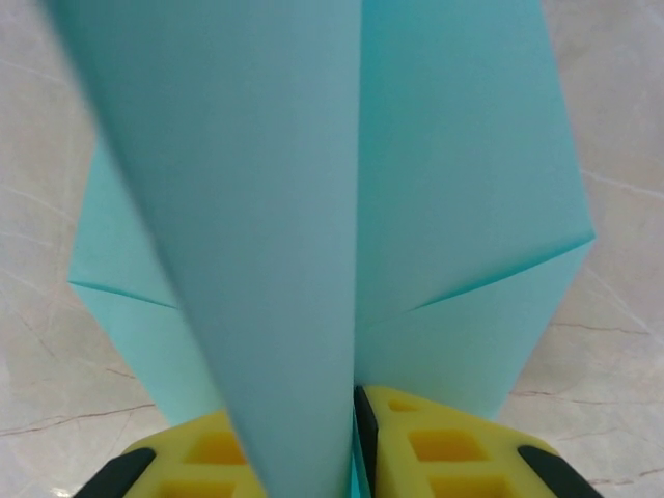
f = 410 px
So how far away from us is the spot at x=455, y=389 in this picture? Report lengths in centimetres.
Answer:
about 9.0 cm
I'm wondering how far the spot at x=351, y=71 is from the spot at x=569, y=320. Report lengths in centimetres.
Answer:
about 6.7 cm
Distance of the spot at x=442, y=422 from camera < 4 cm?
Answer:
no
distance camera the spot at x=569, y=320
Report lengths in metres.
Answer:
about 0.085 m
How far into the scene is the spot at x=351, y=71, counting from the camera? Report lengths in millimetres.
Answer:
about 73 mm
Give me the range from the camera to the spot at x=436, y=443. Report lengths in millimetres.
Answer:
about 69 mm
